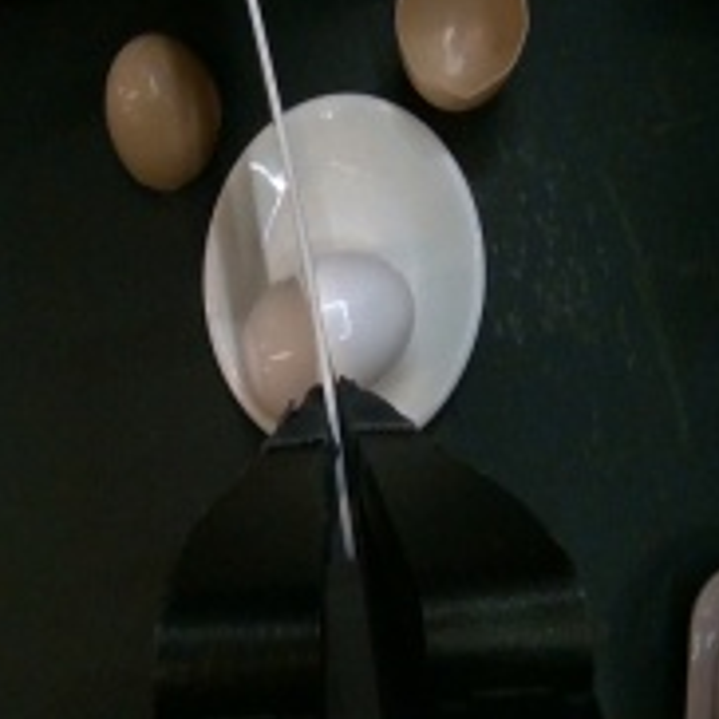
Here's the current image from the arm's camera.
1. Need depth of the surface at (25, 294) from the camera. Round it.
Relative to the camera, the surface at (25, 294) sits at a depth of 24 centimetres.
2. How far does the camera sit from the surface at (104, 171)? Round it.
The surface at (104, 171) lies at roughly 25 centimetres from the camera.
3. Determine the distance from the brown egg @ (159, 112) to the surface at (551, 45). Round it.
Measured point to point, the brown egg @ (159, 112) and the surface at (551, 45) are 15 centimetres apart.
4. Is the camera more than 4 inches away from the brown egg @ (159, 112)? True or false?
true
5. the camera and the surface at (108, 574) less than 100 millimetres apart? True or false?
false
